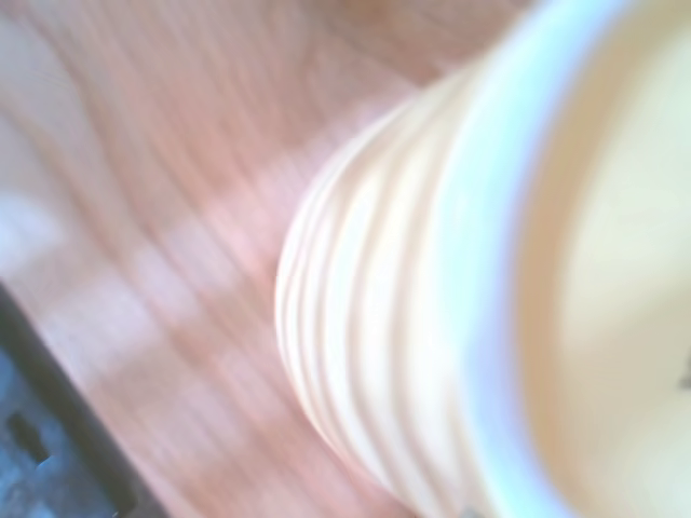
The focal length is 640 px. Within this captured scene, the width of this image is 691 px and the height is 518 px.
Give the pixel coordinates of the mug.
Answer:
(432,324)

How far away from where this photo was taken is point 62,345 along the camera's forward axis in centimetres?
23.3

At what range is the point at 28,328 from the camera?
231mm
